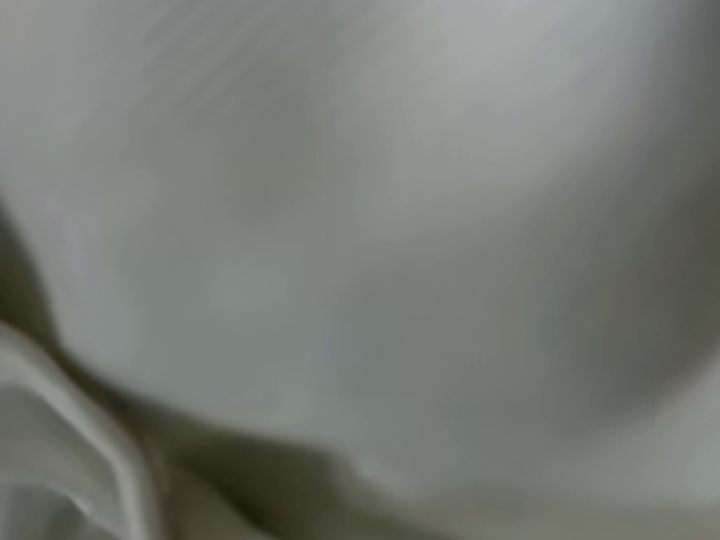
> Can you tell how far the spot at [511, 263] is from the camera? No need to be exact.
4 inches
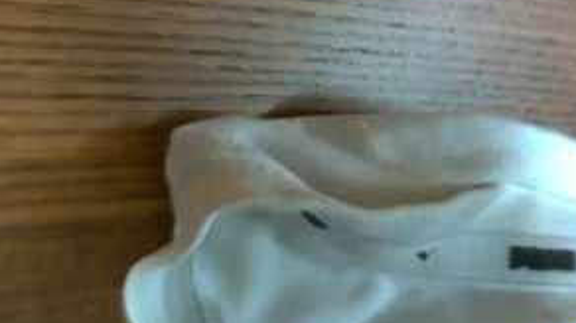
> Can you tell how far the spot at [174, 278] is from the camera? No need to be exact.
4 inches
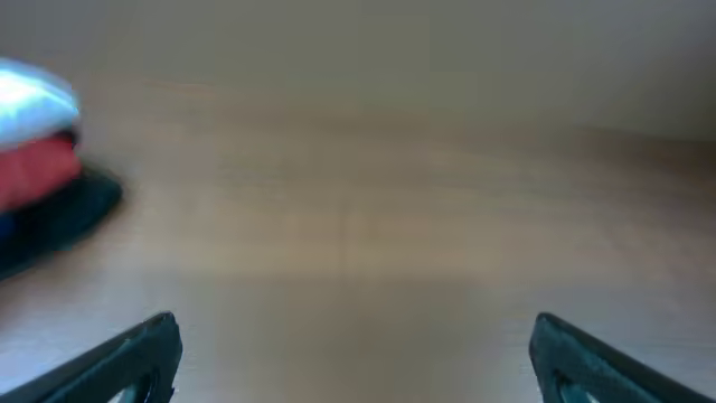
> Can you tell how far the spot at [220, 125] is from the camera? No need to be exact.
20 inches
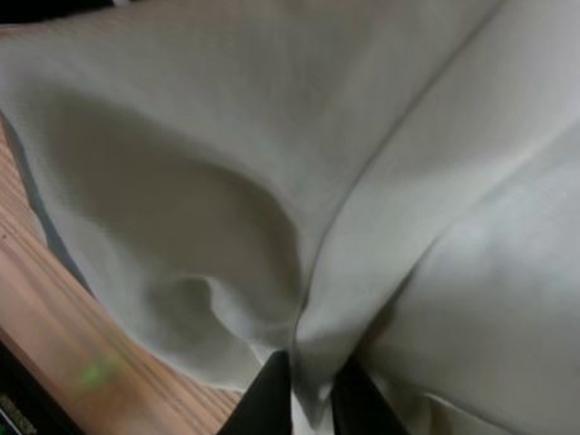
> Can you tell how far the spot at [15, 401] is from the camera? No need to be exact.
12 inches
